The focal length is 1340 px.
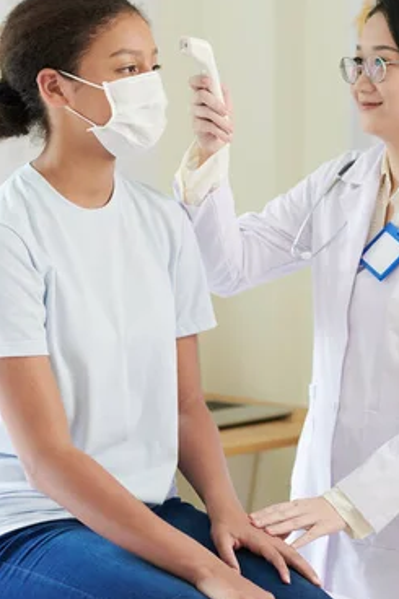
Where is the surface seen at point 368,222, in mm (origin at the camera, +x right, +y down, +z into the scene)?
(277, -126, 2190)

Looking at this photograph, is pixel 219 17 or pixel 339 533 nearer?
pixel 339 533

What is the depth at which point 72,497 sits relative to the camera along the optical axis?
1.72m

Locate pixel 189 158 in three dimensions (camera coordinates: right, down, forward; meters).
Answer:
(-0.02, -0.23, 2.16)

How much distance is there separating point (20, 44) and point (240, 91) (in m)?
1.59

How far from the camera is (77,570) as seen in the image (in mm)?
1684

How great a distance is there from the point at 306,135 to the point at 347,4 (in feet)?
1.15

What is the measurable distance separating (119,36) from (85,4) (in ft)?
0.21

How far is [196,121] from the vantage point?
6.88ft

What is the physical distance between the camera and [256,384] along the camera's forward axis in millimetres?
3506

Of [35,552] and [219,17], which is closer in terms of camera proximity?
[35,552]

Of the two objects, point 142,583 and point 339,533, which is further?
point 339,533

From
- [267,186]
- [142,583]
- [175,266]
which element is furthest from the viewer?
[267,186]

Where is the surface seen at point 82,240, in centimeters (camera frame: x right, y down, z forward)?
(-16, -8, 185)

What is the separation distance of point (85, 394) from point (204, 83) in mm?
544

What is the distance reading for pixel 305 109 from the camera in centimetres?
343

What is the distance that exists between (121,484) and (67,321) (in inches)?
8.9

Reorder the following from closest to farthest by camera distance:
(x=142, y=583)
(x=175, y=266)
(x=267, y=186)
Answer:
(x=142, y=583) → (x=175, y=266) → (x=267, y=186)

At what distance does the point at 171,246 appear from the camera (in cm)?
198

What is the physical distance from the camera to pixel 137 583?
165cm

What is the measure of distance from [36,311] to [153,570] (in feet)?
1.19

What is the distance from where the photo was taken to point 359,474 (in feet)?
6.52

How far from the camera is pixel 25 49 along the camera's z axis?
1.90m
